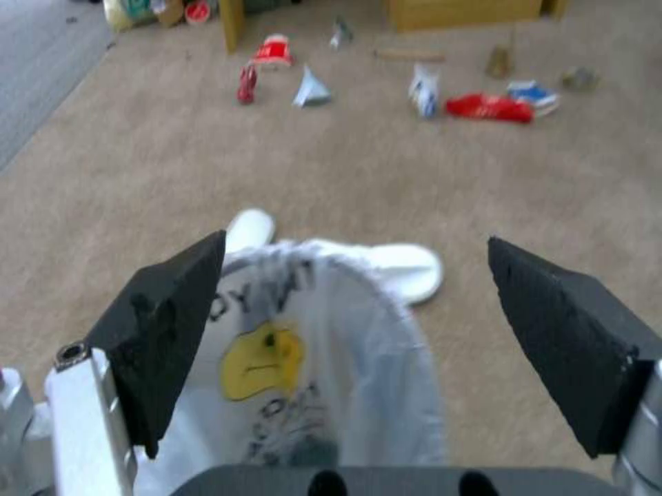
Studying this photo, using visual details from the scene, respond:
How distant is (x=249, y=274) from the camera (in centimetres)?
33.0

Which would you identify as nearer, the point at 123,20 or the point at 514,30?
the point at 514,30

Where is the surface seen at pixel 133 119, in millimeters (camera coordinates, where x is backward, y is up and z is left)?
(-1041, 308, 617)

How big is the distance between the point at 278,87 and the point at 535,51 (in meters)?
0.900

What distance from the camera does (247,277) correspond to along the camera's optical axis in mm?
331

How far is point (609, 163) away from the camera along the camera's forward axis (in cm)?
77.5

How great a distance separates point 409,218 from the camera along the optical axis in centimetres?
70.9

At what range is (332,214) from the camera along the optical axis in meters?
0.730

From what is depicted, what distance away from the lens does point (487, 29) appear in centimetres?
128.1

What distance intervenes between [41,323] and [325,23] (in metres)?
1.280

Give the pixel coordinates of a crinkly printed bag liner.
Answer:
(297, 357)

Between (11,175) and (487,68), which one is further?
(487,68)

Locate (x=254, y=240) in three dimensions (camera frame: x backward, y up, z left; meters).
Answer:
(-0.663, 0.013, 0.147)

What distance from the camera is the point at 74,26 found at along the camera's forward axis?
165.6 centimetres

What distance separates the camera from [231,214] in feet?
2.474

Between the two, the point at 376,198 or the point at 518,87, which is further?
the point at 518,87

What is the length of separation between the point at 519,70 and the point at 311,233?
0.858 metres

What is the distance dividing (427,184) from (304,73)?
1.981ft
